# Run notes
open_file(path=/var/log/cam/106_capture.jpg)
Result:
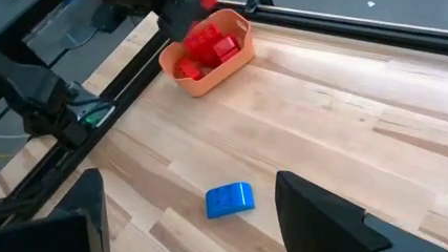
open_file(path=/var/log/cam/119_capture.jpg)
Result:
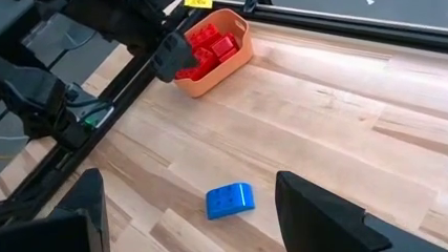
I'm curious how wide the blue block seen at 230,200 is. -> Approx. 3.8cm
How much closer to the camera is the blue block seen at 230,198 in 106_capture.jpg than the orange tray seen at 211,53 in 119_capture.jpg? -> 13.2cm
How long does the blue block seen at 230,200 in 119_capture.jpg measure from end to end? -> Approx. 6.1cm
